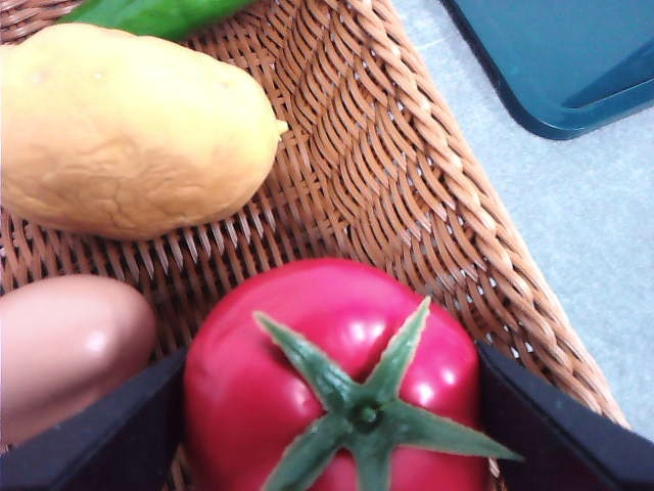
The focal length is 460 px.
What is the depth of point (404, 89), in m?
0.148
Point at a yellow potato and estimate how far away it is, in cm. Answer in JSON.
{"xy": [124, 134], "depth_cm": 13.0}
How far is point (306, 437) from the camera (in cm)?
8.5
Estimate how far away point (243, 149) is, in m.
0.147
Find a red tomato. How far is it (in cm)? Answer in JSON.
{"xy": [337, 389], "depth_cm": 8.6}
